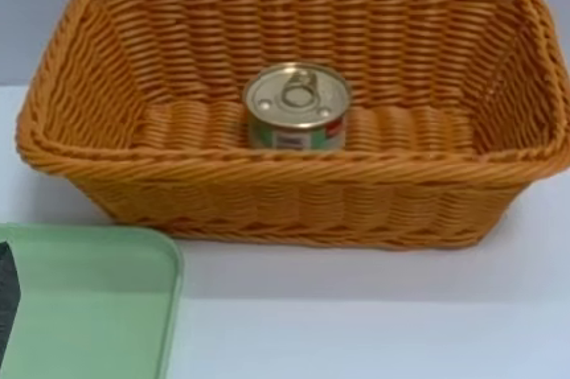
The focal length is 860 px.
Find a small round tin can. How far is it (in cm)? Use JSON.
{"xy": [298, 93], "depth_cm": 52.9}
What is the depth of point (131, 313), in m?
0.475
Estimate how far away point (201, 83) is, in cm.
59.0
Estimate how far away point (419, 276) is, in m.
0.488
